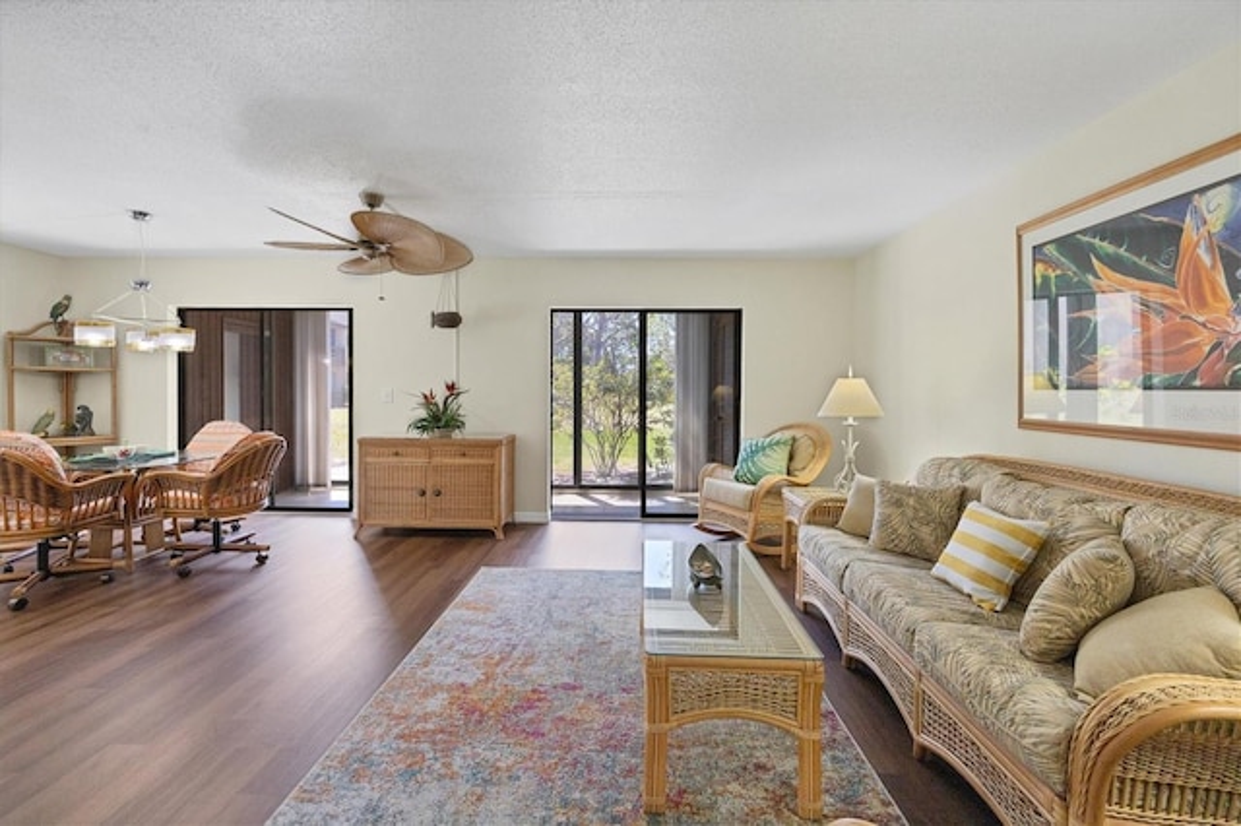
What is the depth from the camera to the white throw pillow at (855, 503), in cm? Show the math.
Edge pixels: (871, 477), (851, 535)
Actual size parallel to the image plane: about 33.8 cm
Size in the image = sqrt((871 - 851)^2 + (535 - 477)^2) = 61 px
Focal length: about 590 px
Distance = focal length * actual size / size in the image = 590 * 33.8 / 61 = 326.9 cm
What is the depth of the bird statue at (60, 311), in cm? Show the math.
Edge pixels: (65, 293), (58, 334)
Actual size parallel to the image plane: about 36.9 cm
Size in the image = sqrt((65 - 58)^2 + (334 - 293)^2) = 42 px
Distance = focal length * actual size / size in the image = 590 * 36.9 / 42 = 518.4 cm
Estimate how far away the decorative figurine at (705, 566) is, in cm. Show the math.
Edge pixels: (702, 543), (702, 589)
Actual size parallel to the image plane: about 20.2 cm
Size in the image = 589 - 543 = 46 px
Distance = focal length * actual size / size in the image = 590 * 20.2 / 46 = 259.1 cm
